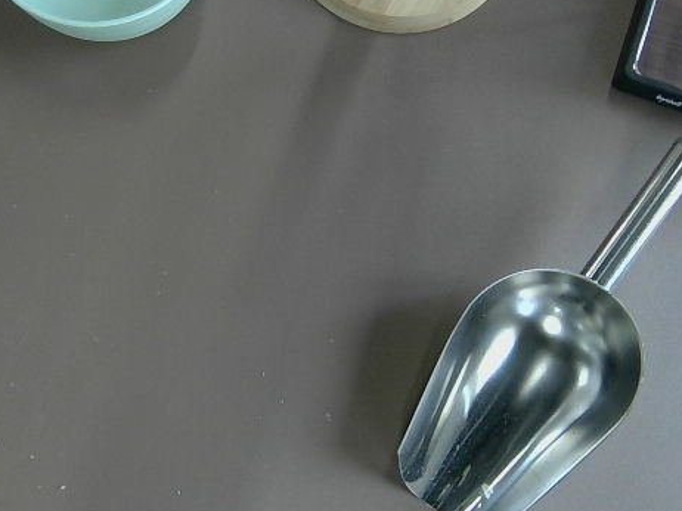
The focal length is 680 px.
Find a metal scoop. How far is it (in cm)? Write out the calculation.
Position in the image: (535, 378)
Edges: (488, 286), (641, 363)
Span in pixels = √((641 - 488)² + (363 - 286)²) = 171 px
Real span ≈ 8.7 cm
Depth = focal length × real span / span in pixels = 680 × 8.7 / 171 = 34.6 cm
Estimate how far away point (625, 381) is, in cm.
35.9
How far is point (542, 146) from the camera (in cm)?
42.2
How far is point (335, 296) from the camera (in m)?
0.403
